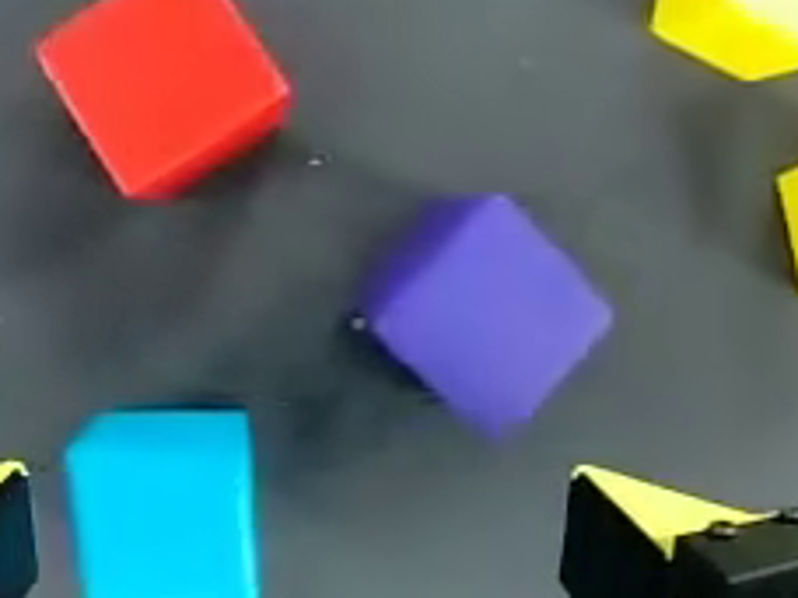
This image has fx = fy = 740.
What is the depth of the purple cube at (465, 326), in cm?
11.6
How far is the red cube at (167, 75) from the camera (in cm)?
11.3
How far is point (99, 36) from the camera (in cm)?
11.1
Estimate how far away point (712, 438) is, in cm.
14.4
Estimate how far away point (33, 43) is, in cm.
13.9
